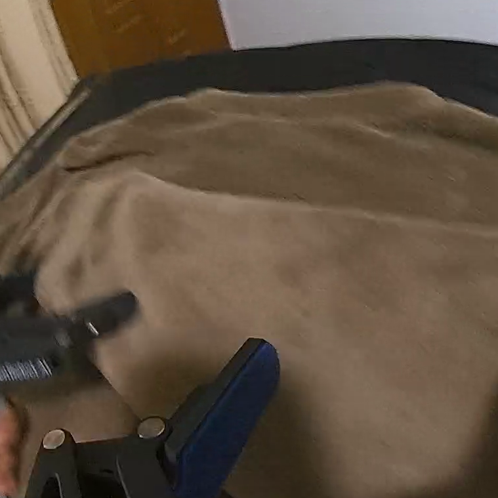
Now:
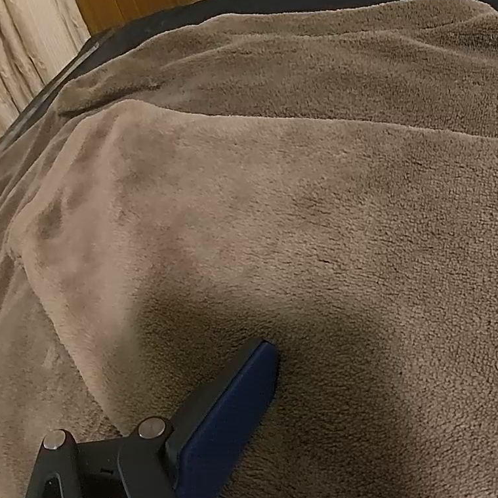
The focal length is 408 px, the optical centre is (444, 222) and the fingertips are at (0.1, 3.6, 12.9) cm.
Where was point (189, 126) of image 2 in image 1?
[191, 202]
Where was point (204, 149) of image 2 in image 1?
[205, 223]
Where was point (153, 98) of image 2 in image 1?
[153, 166]
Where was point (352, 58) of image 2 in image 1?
[317, 143]
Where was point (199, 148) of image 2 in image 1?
[201, 222]
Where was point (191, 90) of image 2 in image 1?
[186, 162]
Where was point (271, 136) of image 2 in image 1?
[258, 215]
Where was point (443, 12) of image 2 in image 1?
[391, 100]
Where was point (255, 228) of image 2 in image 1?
[247, 287]
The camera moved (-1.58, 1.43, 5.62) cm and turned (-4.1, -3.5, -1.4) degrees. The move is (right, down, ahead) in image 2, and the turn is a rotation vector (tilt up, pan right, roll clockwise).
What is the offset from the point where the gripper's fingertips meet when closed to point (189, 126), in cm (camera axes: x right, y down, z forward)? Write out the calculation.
In image 1: (191, 202)
Lens distortion: too large to triangulate
Depth ≈ 14.6 cm
Right of the camera ≈ -10.9 cm
Down from the camera ≈ -4.1 cm
Offset = (right, down, depth) - fingertips = (-10.9, -4.1, 14.6) - (0.1, 3.6, 12.9) = (-11.0, -7.7, 1.7) cm
Between the fingers? no
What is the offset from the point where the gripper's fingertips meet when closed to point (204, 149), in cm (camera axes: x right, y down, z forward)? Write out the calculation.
In image 1: (205, 223)
Lens distortion: too large to triangulate
Depth ≈ 13.8 cm
Right of the camera ≈ -9.4 cm
Down from the camera ≈ -2.9 cm
Offset = (right, down, depth) - fingertips = (-9.4, -2.9, 13.8) - (0.1, 3.6, 12.9) = (-9.5, -6.5, 0.9) cm
Between the fingers? no
